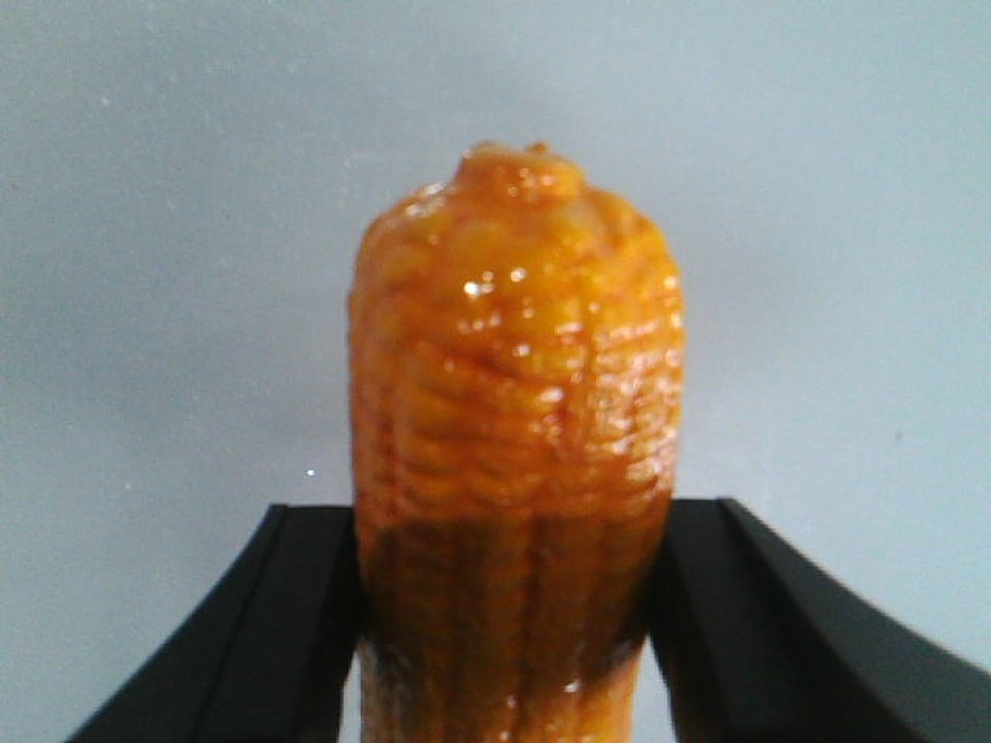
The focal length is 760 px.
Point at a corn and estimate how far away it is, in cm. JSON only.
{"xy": [517, 339], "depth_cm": 8.2}
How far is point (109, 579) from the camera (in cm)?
15.4
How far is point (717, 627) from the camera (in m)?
0.086
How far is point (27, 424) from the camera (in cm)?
14.7
